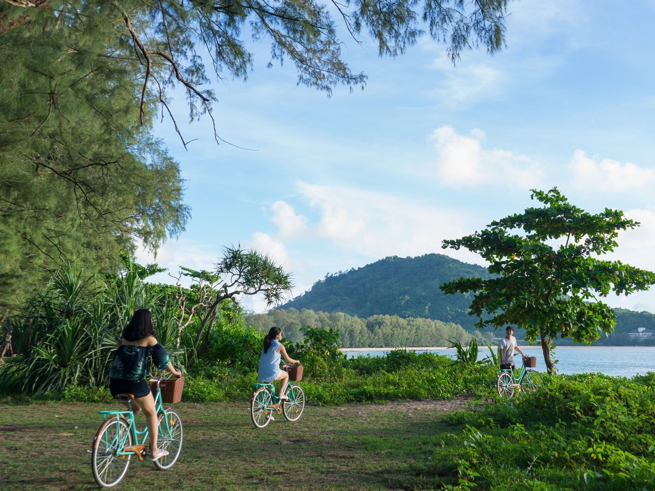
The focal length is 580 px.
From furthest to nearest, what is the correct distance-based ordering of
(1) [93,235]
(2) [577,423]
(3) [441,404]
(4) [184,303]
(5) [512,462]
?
1. (1) [93,235]
2. (4) [184,303]
3. (3) [441,404]
4. (2) [577,423]
5. (5) [512,462]

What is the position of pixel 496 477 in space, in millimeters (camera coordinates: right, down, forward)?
(1366, 1870, 4632)

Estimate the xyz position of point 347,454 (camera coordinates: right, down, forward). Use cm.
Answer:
(22, 224, 626)

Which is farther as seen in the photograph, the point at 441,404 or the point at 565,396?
the point at 441,404

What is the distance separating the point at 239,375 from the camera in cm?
1312

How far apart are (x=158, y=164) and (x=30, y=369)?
11.4 m

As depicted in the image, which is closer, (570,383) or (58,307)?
(570,383)

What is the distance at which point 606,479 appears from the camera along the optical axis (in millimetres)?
4518

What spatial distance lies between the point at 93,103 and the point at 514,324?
10497 millimetres

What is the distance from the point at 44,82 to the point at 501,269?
11.0m

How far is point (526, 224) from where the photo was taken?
14.8 meters

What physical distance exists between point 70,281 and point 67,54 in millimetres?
4829

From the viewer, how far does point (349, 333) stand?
42062 mm

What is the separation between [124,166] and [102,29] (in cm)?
546

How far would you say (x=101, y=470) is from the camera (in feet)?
16.5

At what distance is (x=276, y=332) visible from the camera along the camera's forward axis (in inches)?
314

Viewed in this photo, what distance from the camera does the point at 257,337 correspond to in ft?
51.5

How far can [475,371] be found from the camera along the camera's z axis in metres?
13.9

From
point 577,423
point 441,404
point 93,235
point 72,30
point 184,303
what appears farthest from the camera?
point 93,235

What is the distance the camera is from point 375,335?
1785 inches

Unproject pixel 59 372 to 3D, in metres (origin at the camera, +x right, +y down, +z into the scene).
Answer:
(-4.74, 2.25, 10.76)

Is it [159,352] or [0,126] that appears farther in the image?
[0,126]

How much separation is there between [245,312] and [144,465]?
54.2ft
